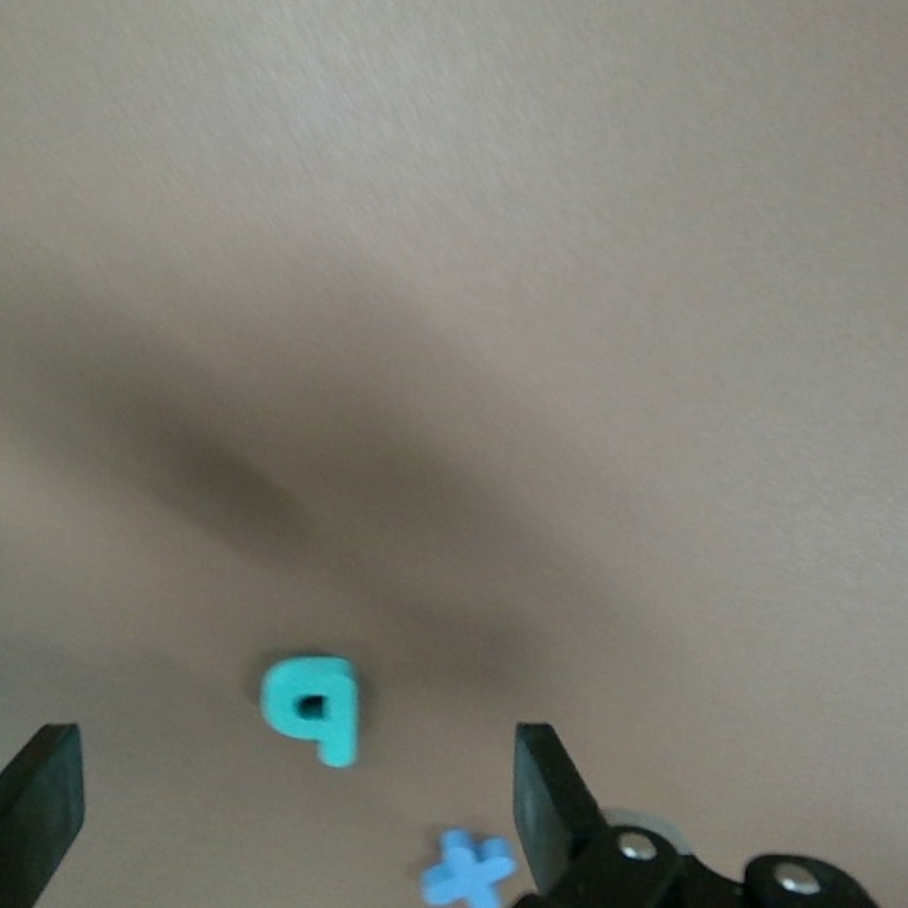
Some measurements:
The teal letter at (311, 708) — depth? A rough figure will do. 0.22 m
